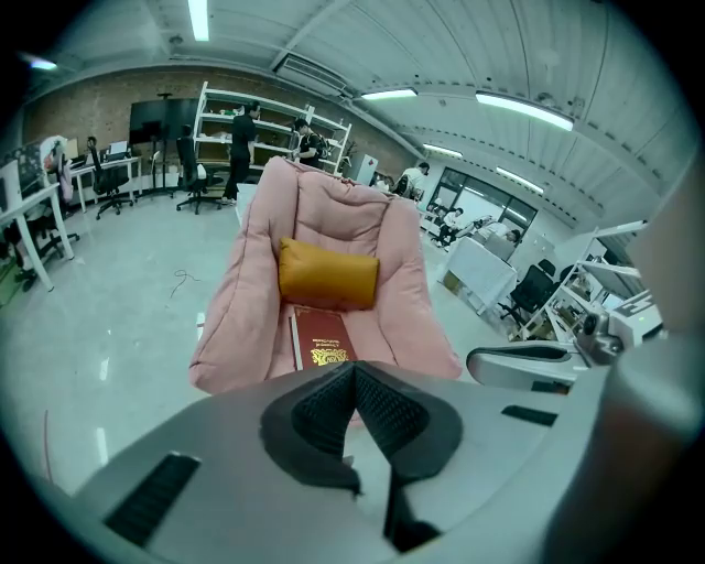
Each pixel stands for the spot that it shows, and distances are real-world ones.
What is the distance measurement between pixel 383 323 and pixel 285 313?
0.331 meters

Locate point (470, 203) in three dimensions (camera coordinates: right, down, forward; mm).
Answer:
(3852, -2550, 4459)

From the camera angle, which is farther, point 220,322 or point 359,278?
point 359,278

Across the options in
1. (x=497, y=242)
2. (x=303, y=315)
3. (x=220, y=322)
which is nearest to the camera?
(x=220, y=322)

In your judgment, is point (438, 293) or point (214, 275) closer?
point (214, 275)

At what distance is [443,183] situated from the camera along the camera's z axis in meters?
4.986

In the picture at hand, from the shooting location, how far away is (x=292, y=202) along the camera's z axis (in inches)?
20.95

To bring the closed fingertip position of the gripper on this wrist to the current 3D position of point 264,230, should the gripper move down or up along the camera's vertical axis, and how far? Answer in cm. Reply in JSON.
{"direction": "up", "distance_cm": 20.3}

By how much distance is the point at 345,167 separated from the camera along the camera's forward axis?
3.854 meters

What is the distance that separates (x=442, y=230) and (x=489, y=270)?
281.1cm

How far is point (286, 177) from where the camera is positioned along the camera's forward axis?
507 millimetres

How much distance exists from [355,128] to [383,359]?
515.2 centimetres

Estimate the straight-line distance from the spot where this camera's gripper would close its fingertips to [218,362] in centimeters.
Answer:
25.3

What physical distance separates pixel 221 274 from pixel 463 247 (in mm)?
2617

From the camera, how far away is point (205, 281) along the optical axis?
39.15 inches

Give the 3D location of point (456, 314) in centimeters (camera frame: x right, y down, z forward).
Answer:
(125.4, 40.2, 179.8)

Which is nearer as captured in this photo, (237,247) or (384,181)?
(237,247)

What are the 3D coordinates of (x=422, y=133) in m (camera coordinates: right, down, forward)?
(1.959, -4.150, 3.551)

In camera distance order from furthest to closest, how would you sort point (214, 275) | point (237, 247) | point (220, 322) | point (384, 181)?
point (384, 181), point (214, 275), point (237, 247), point (220, 322)

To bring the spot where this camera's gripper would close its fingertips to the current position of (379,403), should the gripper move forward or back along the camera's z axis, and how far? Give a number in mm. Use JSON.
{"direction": "back", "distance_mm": 30}

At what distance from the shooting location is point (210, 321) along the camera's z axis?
9.64 inches

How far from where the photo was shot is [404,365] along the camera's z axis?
44.1 centimetres

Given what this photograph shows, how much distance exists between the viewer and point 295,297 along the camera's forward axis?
52.7 cm

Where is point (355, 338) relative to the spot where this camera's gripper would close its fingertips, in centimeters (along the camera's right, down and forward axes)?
(0.1, 14.3, 43.9)

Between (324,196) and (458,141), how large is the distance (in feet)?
16.352

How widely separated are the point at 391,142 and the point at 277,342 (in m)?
6.019

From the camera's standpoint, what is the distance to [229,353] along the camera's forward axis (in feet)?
0.748
